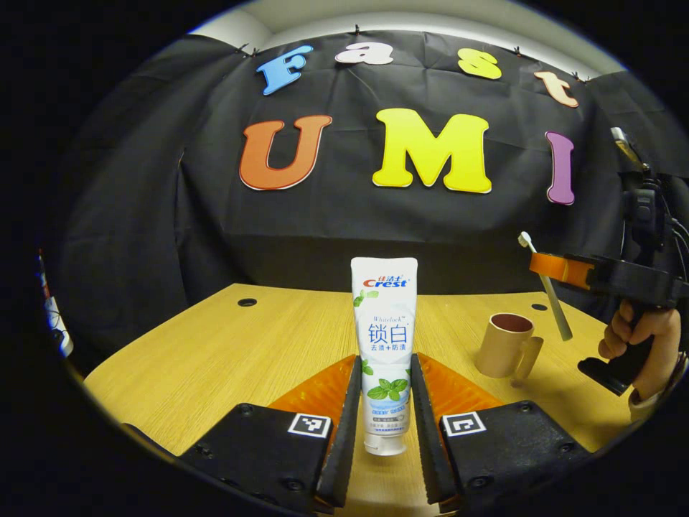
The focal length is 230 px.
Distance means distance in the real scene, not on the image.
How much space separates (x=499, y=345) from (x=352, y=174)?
55.5cm

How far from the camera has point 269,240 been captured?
24.74 inches

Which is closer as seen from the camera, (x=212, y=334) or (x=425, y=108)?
(x=212, y=334)

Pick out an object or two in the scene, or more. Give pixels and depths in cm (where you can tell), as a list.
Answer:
- white toothpaste tube (384,324): 12.3 cm
- white toothbrush (549,290)
- tan cup (505,346): 22.8 cm
- wooden table (232,352): 32.8 cm

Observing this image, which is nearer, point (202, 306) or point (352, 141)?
point (202, 306)

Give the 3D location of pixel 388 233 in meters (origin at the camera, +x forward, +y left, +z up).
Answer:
(0.588, -0.114, 0.076)

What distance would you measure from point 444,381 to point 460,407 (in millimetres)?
26

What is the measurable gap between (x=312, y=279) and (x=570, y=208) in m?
0.877

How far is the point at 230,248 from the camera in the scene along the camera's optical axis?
64.7cm

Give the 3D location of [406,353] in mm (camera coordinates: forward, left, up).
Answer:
(119, -34, -63)

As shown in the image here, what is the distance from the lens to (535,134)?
44.8cm

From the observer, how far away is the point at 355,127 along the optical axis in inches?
21.94

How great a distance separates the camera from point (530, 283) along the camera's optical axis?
555 mm

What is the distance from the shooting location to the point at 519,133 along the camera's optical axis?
469mm

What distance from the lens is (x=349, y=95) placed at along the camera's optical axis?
21.31 inches

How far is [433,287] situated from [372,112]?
2.008 ft

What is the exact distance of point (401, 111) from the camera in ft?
1.702

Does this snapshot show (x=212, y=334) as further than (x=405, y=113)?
No
